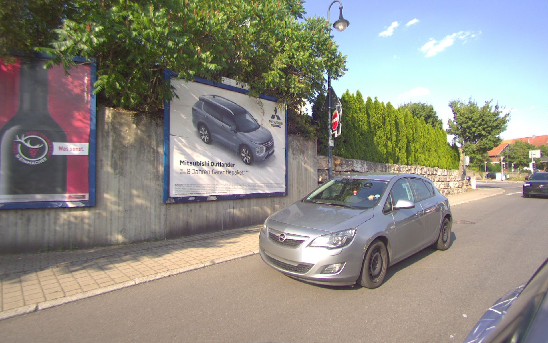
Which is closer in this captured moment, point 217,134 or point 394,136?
point 217,134

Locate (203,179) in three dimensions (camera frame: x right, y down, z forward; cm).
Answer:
(-156, 26, 657)

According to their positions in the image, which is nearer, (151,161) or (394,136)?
(151,161)

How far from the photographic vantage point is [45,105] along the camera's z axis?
522 cm

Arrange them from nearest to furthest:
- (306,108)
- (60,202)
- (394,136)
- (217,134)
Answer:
(60,202) < (217,134) < (306,108) < (394,136)

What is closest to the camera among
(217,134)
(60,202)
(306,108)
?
(60,202)

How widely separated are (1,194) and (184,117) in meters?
3.49

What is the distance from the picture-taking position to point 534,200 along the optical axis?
15.3 metres

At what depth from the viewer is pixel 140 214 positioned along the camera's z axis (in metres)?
5.76

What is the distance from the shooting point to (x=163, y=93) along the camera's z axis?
5.75m

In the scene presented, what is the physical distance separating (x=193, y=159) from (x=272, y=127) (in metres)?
2.65

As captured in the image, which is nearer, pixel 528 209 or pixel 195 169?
pixel 195 169

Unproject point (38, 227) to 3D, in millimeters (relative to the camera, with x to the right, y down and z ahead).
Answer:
(-4245, 1038, 5195)

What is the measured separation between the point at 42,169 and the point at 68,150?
1.75ft

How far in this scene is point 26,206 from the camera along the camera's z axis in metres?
5.07

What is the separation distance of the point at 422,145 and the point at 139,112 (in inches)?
685

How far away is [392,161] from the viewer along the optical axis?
47.2 ft

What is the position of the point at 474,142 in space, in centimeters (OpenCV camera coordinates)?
(1777, -213, 2468)

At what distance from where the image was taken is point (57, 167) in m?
5.27

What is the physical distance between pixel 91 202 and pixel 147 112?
1.99 meters

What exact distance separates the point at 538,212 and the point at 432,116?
26.5 meters

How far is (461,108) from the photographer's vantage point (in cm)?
2498

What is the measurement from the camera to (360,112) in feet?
41.6
